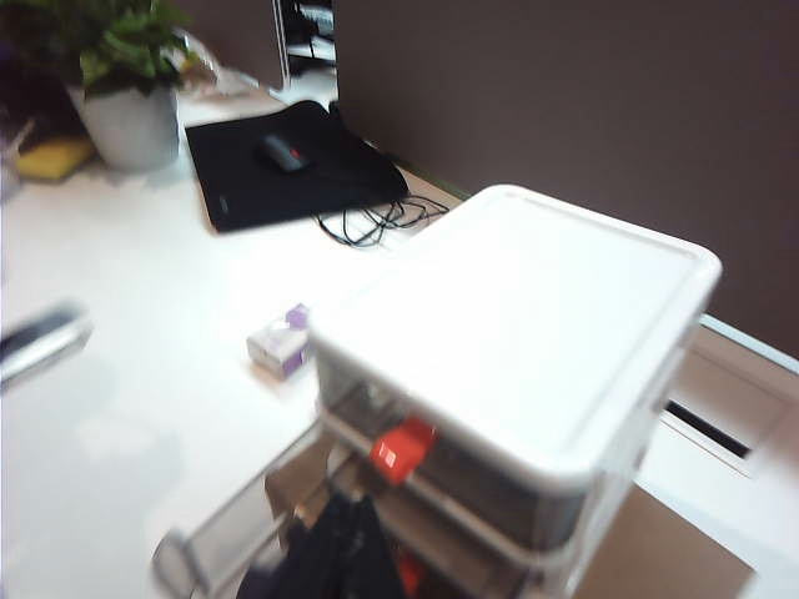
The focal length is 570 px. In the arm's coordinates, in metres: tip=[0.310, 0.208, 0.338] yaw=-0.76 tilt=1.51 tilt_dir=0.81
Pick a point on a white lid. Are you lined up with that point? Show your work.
White lid: pixel (526, 318)
Going straight down, the gripper lands: below the image
Gap right in the image ≈ 0.059 m
Gap up in the image ≈ 0.141 m
Image right, in the arm's axes = (cos(yaw), sin(yaw)) = (cos(-0.76), sin(-0.76)) = (0.725, -0.689)
Image up, in the arm's axes = (-sin(yaw), cos(yaw)) = (0.689, 0.725)
Move = gap right * image right + gap up * image up = 0.059 * (0.725, -0.689) + 0.141 * (0.689, 0.725) = (0.140, 0.062) m
Target = tip + move = (0.310, 0.208) + (0.140, 0.062) = (0.450, 0.270) m
Length of the move = sqrt(0.140^2 + 0.062^2) = 0.153 m
Lined up (within 0.02 m)? 0.153 >= 0.02, so no
